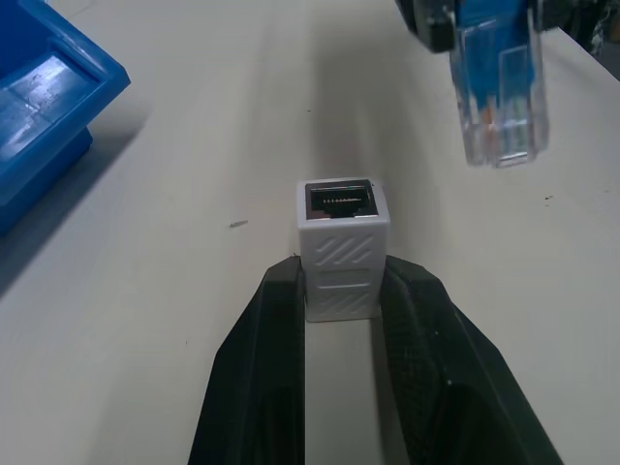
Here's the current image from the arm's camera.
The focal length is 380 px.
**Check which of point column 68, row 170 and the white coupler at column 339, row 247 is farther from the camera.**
point column 68, row 170

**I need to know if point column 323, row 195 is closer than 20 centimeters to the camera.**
yes

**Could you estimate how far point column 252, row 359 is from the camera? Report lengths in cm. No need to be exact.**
6

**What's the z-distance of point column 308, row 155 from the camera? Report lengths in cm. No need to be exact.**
16

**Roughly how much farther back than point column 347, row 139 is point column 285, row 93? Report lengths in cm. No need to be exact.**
3

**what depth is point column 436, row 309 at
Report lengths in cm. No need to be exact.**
7

